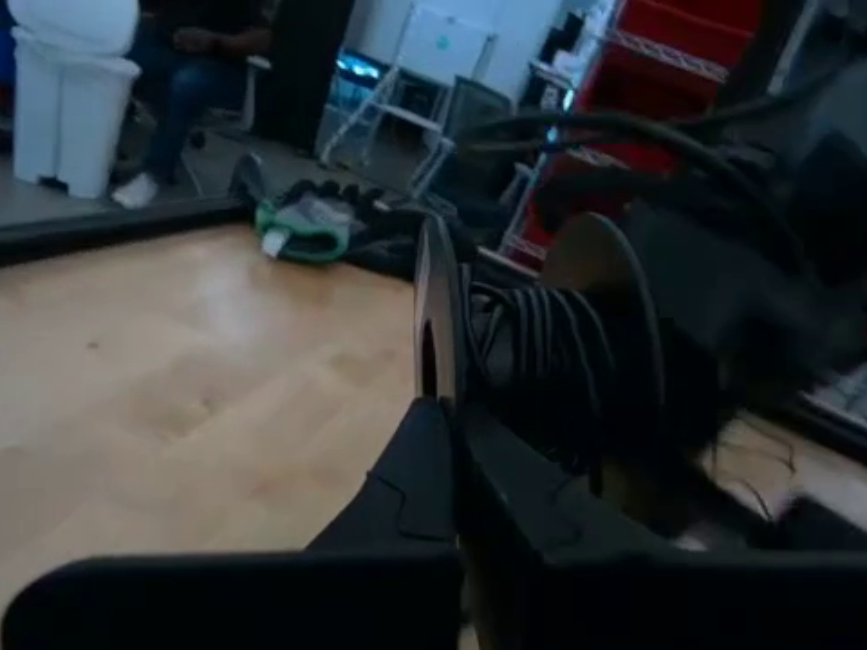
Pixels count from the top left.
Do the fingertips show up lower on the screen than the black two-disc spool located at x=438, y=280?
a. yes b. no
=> a
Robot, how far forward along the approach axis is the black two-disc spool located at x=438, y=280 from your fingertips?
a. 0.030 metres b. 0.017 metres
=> a
